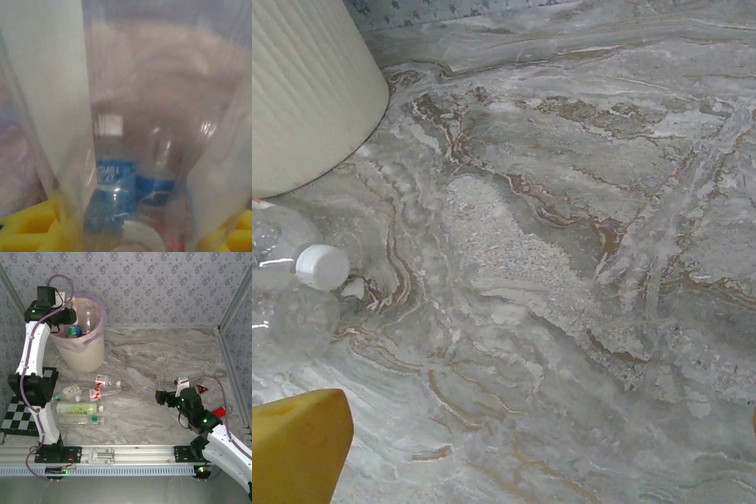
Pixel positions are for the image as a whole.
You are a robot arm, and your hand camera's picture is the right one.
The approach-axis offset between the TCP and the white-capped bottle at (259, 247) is 20.1 centimetres.
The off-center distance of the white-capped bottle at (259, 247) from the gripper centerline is 21.1 centimetres to the left.
